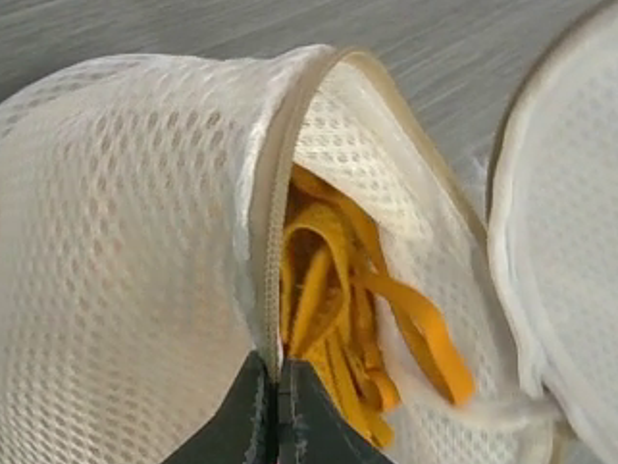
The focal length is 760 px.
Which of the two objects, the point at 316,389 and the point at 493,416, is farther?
the point at 493,416

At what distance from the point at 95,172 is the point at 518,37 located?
0.315m

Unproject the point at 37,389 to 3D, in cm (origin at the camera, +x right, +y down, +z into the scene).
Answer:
(-7.4, 4.3, 20.3)

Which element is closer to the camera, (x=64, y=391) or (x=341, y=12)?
(x=64, y=391)

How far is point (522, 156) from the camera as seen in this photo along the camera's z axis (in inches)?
7.36

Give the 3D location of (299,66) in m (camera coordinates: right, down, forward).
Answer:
(-0.002, -0.036, 0.167)

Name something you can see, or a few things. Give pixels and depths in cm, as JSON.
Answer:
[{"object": "bra", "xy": [343, 299], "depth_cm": 23.6}, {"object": "bag", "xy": [93, 260], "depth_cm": 18.7}]

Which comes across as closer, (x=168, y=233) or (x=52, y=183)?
(x=168, y=233)

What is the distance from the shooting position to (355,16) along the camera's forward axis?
1.163ft

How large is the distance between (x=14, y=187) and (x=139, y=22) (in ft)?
0.338

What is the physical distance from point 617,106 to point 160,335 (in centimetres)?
11.8

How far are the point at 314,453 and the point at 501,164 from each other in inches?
4.66

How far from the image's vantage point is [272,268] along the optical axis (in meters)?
0.151

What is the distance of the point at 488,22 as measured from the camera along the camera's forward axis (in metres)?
0.419

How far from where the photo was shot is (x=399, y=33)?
0.373 meters

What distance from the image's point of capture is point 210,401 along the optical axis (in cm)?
17.2

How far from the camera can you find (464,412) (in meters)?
0.233

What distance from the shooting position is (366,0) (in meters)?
0.360
